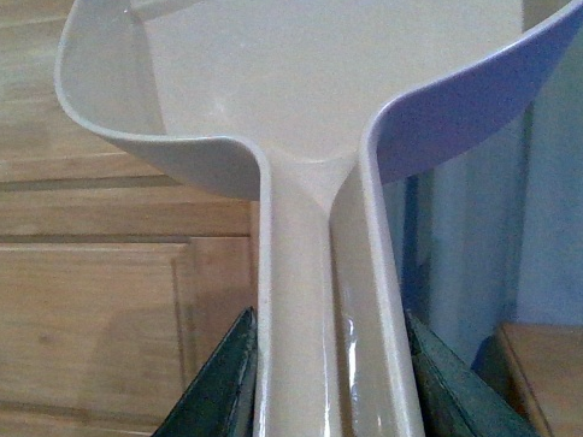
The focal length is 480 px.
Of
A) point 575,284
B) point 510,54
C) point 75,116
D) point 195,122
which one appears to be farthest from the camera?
point 575,284

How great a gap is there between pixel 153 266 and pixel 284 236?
47.2cm

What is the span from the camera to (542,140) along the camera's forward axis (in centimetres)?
77.9

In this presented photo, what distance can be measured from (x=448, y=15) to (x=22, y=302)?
1.965ft

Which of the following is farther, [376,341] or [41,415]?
[41,415]

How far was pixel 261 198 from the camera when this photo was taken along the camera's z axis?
0.11 m

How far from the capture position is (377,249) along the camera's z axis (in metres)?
0.09

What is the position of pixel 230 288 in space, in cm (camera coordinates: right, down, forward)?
(-6.8, 7.8, 53.7)

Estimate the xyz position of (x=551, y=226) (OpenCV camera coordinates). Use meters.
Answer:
(0.431, 0.014, 0.801)

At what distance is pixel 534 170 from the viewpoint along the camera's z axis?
2.592 ft

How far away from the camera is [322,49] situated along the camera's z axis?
0.757ft

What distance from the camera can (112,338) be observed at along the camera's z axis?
0.58 m

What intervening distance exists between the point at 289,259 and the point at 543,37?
8.0 cm

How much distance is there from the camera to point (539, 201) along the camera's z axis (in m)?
0.80

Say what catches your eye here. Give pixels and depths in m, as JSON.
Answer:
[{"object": "beige dustpan", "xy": [296, 61], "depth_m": 0.234}]

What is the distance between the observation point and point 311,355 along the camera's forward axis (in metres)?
0.10

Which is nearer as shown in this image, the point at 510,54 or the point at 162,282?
the point at 510,54

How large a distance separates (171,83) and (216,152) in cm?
14.4
